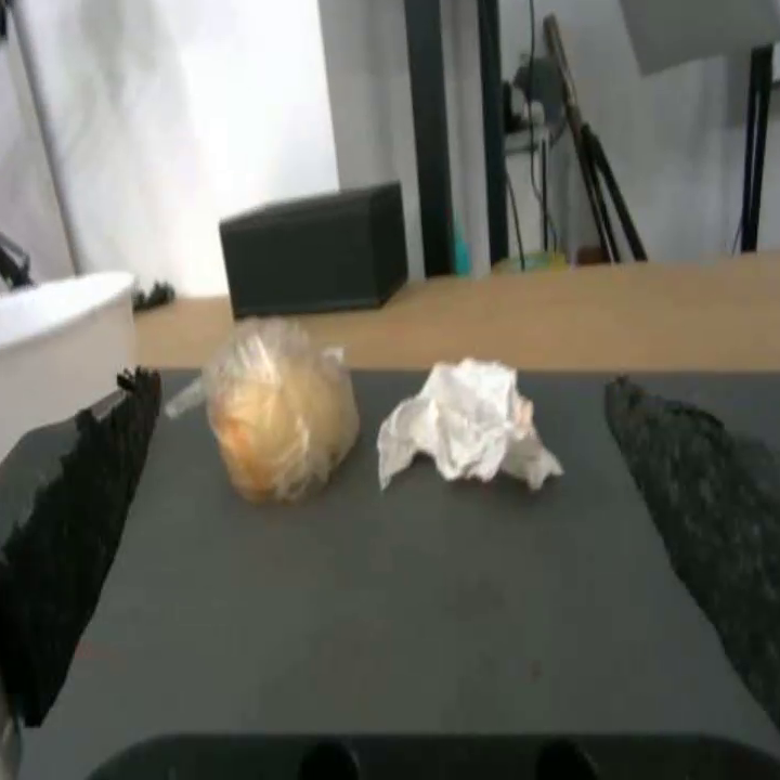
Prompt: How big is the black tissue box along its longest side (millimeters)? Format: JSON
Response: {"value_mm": 222}

